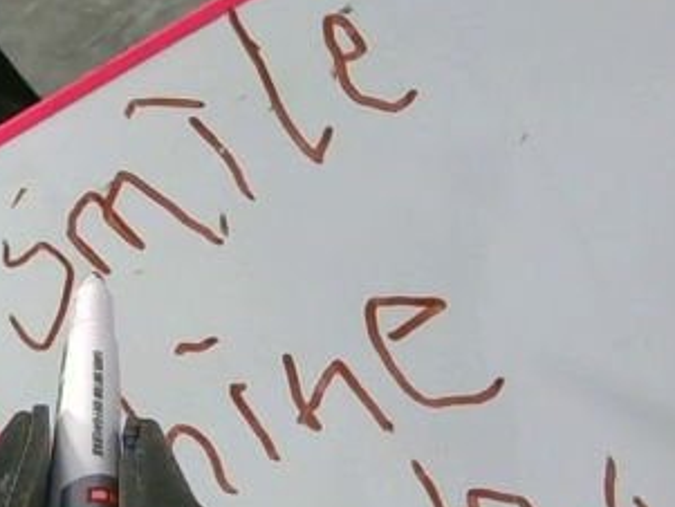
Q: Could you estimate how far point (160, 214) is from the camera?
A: 0.337 m
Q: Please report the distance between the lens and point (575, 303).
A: 0.325 m
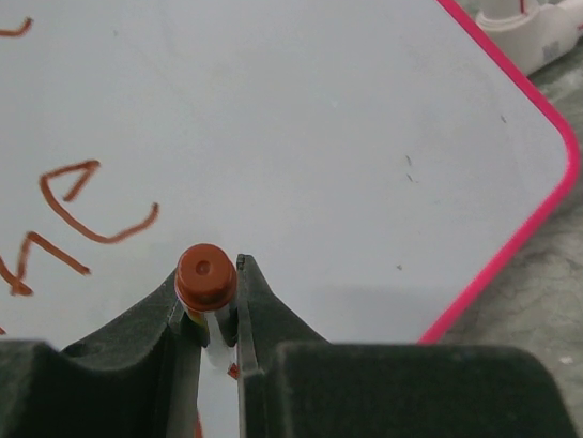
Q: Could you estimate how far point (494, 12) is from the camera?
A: 0.282 m
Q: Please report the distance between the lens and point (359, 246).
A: 0.203 m
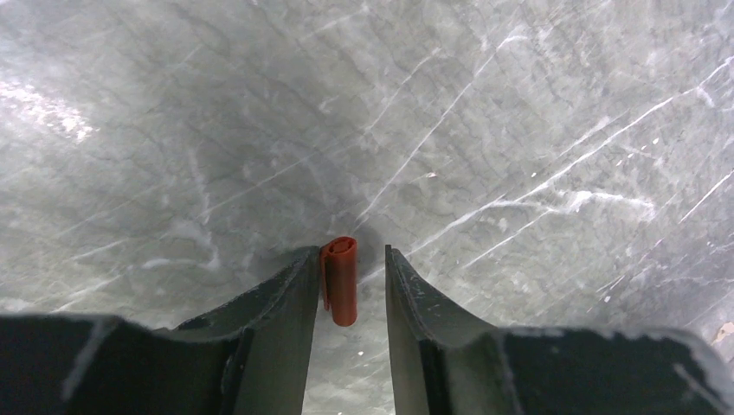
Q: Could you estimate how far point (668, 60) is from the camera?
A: 0.192 m
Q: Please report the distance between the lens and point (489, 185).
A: 0.177 m
